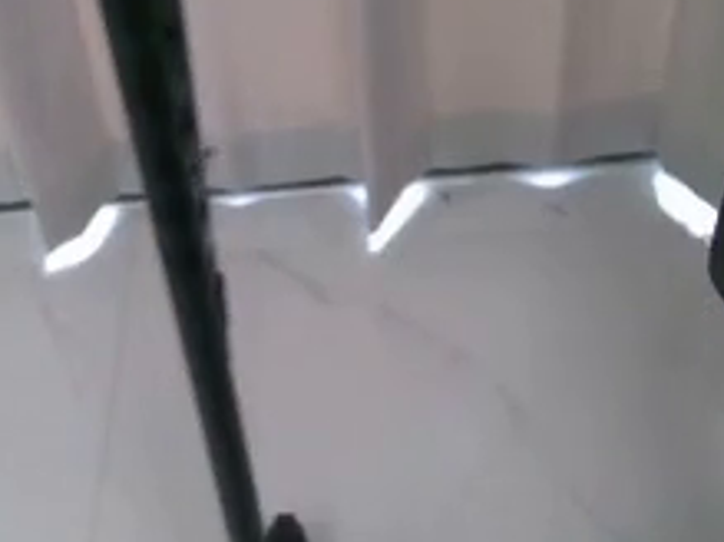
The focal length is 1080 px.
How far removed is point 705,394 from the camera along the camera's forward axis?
1.18m

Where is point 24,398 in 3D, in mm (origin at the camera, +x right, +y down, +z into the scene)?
(-386, 147, 1200)

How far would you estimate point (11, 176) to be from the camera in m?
1.37

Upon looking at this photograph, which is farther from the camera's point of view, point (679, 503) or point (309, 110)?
point (309, 110)

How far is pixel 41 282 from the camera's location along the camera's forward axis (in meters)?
1.32

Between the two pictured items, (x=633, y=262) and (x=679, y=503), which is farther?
(x=633, y=262)

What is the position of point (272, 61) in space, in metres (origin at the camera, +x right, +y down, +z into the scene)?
(-0.109, -0.254, 1.294)

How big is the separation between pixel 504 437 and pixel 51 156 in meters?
0.63

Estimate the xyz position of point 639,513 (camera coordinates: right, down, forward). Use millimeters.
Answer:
(260, 231, 1074)

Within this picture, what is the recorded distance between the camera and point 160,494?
1106mm

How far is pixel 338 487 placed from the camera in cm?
110.7

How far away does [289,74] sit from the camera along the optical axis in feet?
4.30

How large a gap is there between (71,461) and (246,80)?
0.50 metres

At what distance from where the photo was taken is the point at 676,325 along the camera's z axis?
1.25m

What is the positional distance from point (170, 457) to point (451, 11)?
1.993 ft

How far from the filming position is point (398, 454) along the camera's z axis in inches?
44.65

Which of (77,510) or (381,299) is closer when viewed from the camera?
(77,510)

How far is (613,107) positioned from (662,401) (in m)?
0.40

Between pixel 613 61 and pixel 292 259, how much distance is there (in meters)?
0.46

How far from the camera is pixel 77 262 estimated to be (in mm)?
1342

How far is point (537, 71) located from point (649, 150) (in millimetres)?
194
